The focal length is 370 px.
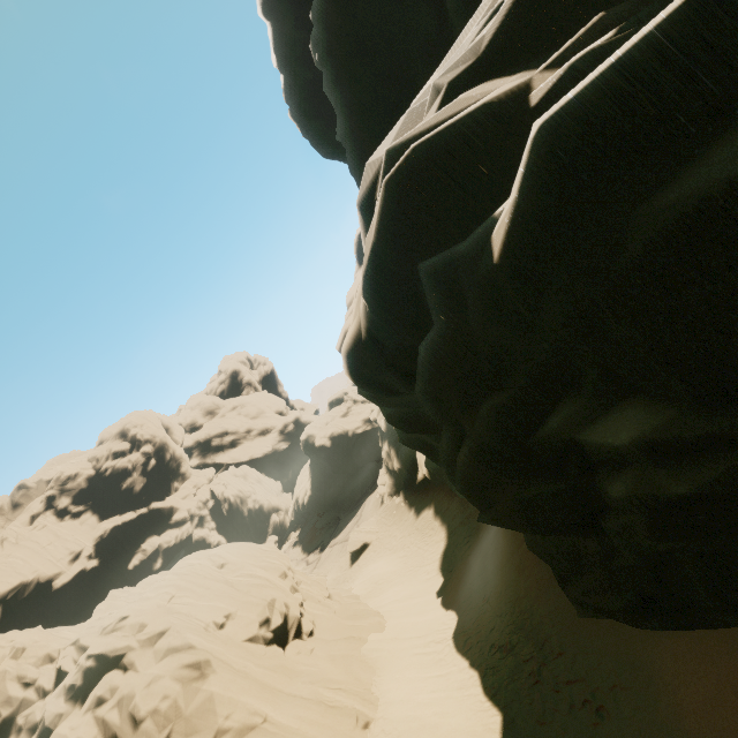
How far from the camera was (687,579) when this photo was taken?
3254 millimetres

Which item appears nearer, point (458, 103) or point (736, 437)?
point (736, 437)

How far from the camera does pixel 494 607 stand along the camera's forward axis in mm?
13461

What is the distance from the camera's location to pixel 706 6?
1899mm

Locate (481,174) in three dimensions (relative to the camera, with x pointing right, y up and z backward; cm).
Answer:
(109, 189, -359)

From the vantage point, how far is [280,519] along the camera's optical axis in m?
68.5

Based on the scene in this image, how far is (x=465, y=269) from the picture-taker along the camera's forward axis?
3.24m

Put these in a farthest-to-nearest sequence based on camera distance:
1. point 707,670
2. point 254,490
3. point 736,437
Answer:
point 254,490 > point 707,670 > point 736,437

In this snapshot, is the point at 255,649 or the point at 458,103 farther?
the point at 255,649

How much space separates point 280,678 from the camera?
14.5 metres

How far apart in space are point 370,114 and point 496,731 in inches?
982

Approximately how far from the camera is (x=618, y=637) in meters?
8.92

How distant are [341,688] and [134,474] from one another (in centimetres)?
6221

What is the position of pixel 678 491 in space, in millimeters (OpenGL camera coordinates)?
(1903, -755, -2268)

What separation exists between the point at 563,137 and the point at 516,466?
9.37ft

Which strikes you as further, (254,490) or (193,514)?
(254,490)

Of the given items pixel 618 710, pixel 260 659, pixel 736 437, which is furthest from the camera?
pixel 260 659

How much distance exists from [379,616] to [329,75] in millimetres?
27630

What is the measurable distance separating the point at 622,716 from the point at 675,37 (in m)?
11.8

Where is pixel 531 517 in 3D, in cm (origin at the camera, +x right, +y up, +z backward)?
(174, -159, -396)

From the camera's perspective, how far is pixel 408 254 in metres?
4.21

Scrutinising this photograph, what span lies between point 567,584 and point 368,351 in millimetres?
4087

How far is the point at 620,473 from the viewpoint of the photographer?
2648mm
